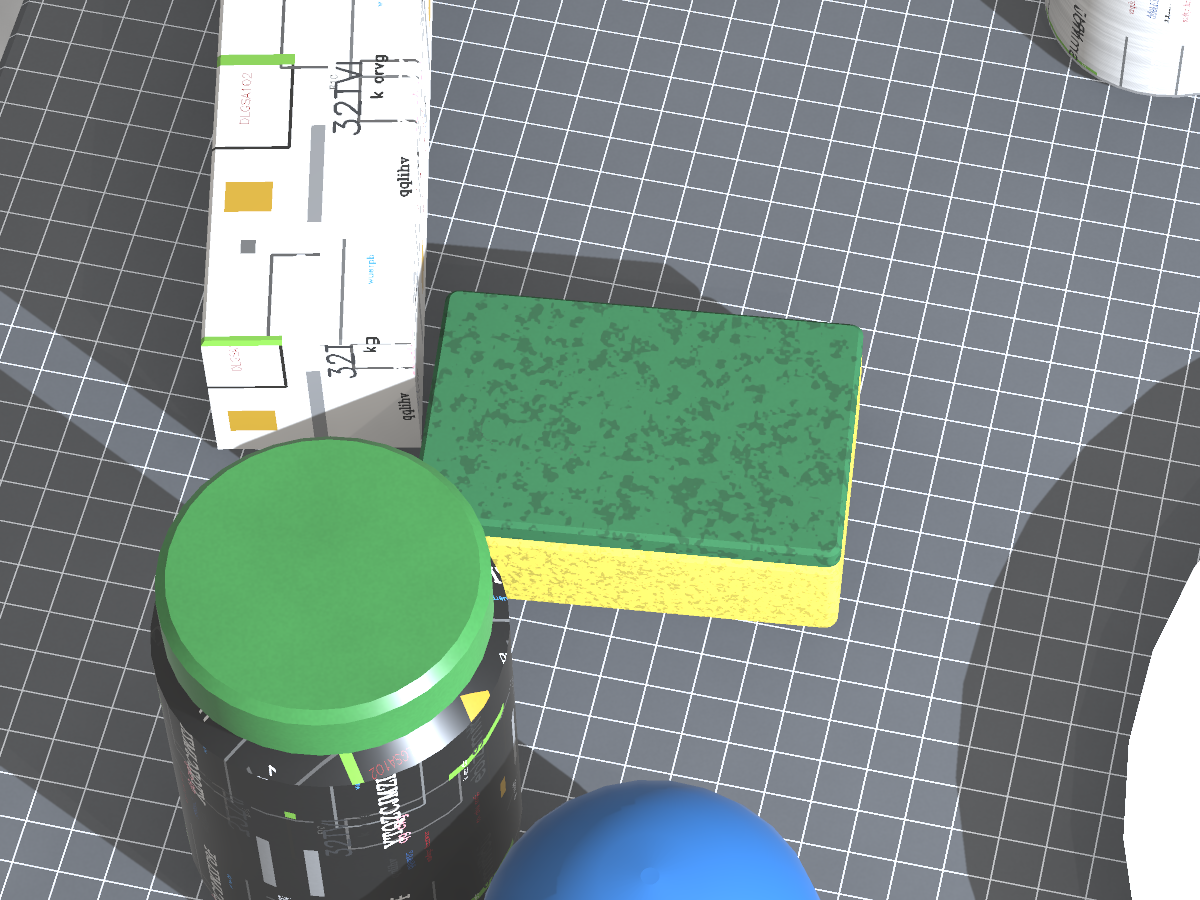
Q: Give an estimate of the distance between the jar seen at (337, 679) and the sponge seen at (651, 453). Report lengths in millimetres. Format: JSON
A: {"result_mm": 124}
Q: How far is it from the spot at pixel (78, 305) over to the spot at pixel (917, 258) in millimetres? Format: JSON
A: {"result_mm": 180}
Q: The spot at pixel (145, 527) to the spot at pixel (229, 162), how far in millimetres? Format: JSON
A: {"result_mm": 78}
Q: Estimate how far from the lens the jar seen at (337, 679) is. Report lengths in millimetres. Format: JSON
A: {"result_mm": 802}
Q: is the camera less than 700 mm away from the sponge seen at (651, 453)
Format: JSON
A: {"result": false}
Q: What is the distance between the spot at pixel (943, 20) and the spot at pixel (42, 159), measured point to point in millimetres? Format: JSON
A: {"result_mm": 202}
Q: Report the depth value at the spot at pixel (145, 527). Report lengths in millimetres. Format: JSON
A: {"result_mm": 934}
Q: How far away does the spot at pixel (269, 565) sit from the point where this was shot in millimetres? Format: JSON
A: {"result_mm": 815}
